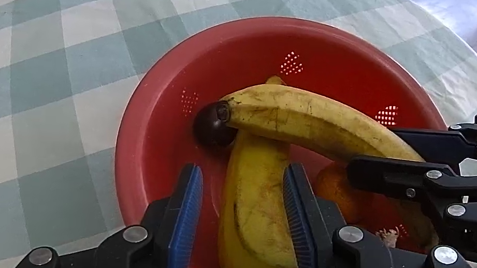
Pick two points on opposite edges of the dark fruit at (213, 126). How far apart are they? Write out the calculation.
Actual span ≈ 2.5 cm
Endpoints: (206, 106), (220, 146)
Span in the image = √((220 - 206)² + (146 - 106)²) = 42 px
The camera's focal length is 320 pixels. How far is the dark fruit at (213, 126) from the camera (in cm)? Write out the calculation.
Distance from the camera = focal length × actual span / span in the image = 320 × 2.5 / 42 = 19.0 cm
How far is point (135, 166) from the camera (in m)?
0.138
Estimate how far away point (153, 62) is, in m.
0.246
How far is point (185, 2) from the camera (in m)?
0.292
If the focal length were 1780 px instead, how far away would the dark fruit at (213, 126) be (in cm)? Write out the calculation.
Distance from the camera = focal length × actual span / span in the image = 1780 × 2.5 / 42 = 106.0 cm
